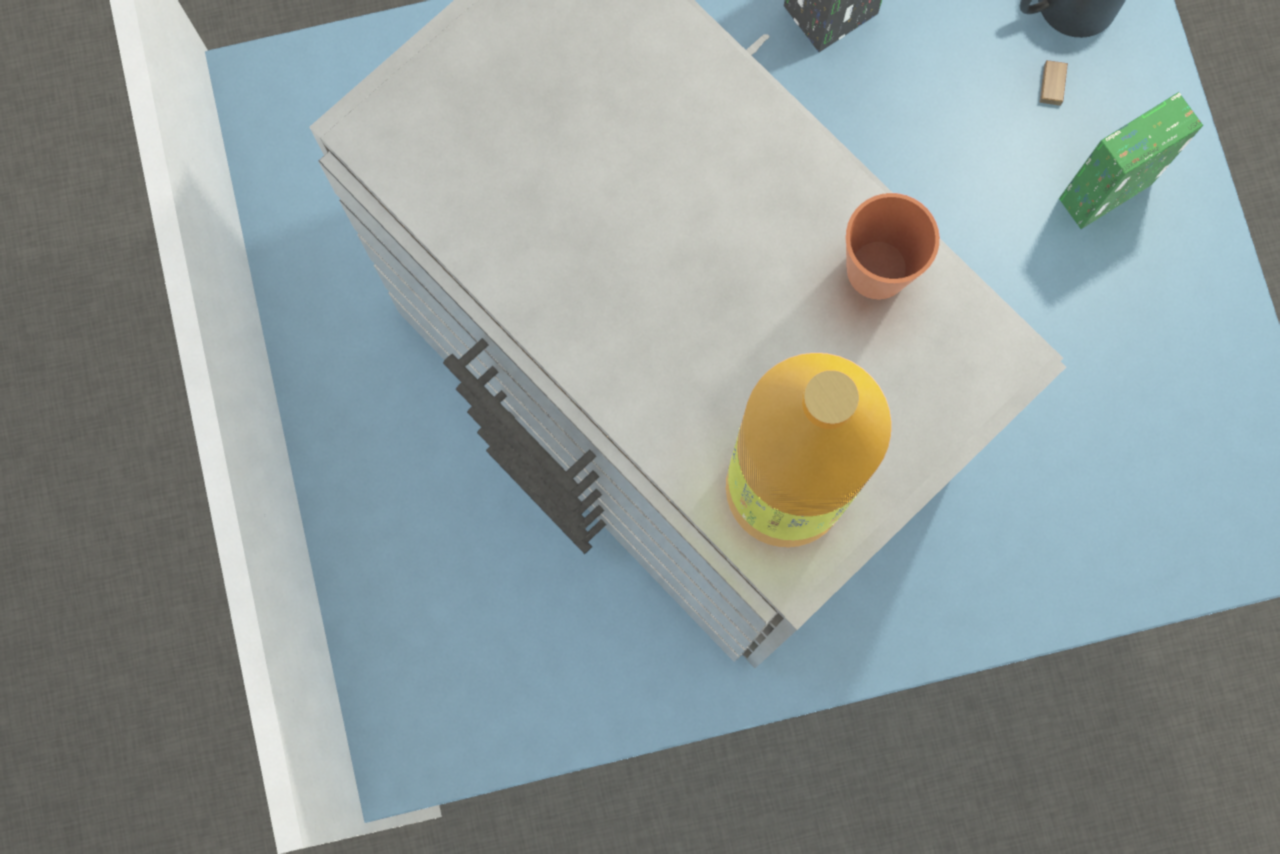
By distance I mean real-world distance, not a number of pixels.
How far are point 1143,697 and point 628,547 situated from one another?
0.98 m

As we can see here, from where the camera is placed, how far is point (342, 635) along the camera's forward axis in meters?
1.72

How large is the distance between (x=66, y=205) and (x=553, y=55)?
1.37 m

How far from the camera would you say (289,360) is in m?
1.77

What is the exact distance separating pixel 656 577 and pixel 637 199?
493 millimetres

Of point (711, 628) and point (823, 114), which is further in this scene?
point (823, 114)

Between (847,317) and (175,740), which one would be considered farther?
(175,740)

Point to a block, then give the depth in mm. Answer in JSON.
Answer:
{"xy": [1053, 82], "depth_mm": 1816}

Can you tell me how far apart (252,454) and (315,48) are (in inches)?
20.10

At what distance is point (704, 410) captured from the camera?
50.19 inches

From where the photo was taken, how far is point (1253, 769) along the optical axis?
2320 mm

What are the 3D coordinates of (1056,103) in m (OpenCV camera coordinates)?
(0.436, -0.339, 1.820)

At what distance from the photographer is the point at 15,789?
231.8 cm

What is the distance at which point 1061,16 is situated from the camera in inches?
71.30

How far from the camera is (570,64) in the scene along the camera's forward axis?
132.7 centimetres

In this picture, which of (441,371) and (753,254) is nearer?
(753,254)

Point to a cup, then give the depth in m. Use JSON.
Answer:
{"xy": [889, 244], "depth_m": 1.295}

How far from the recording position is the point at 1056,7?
1.80 meters

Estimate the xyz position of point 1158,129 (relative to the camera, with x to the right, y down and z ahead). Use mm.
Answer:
(489, -281, 1640)
